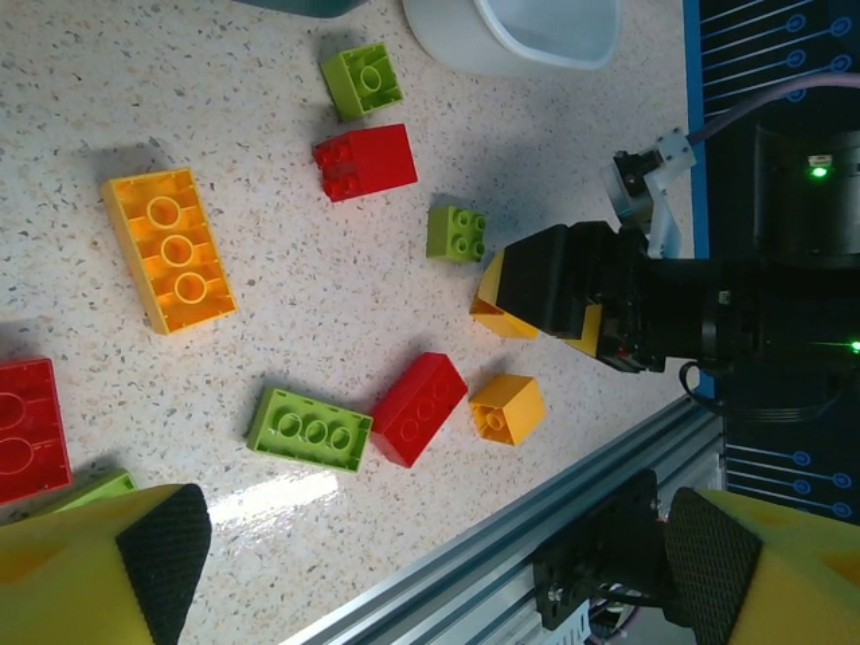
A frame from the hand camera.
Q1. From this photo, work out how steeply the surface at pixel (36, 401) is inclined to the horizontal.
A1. 9 deg

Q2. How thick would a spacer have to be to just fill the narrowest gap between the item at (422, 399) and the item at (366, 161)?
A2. 10.0 centimeters

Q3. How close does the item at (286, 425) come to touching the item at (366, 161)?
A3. 10.2 centimeters

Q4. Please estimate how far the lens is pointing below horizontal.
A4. 48 deg

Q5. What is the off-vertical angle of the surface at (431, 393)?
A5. 88 deg

